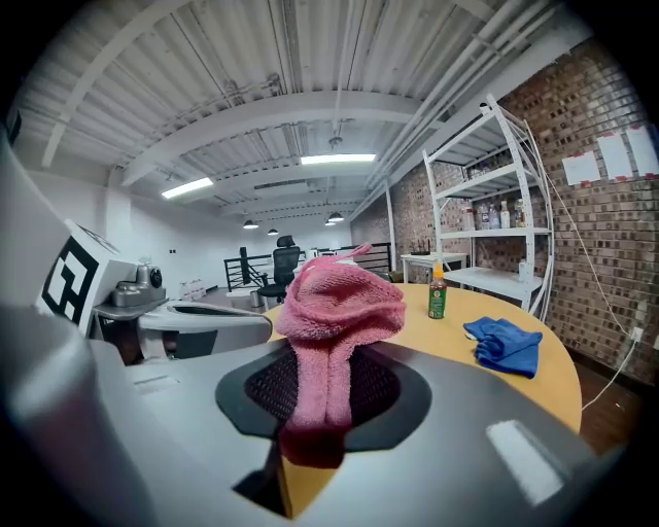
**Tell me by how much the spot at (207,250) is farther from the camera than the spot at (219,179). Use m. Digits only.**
1.22

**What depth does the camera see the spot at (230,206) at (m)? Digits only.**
4.96

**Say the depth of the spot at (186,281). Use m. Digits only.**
3.47

